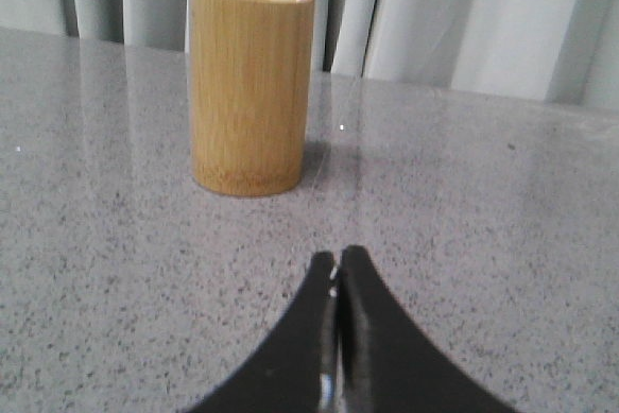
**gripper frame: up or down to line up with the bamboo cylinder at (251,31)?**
Up

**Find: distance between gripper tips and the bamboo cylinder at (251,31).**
Approx. 218 mm

